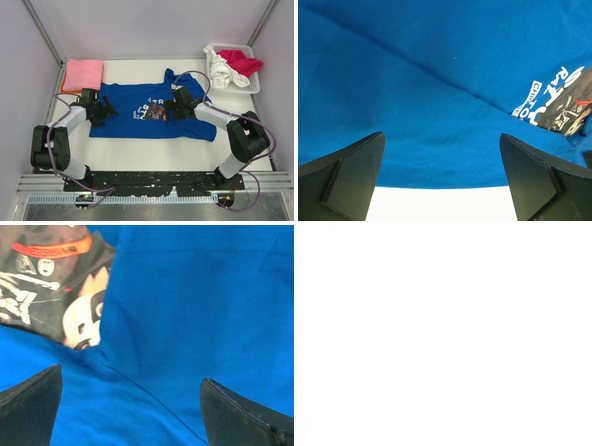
(1) Is the blue t-shirt located at x=233, y=306 leftward or rightward of the gripper?
a) right
b) left
Solution: a
(2) if the hand moves 2cm straight ahead, does it still fall short of the blue t-shirt located at x=233, y=306
a) No
b) Yes
Solution: b
(3) Do you know how far the fingertips are from the graphic located at x=18, y=271?
a) 10.4cm
b) 7.2cm
Solution: a
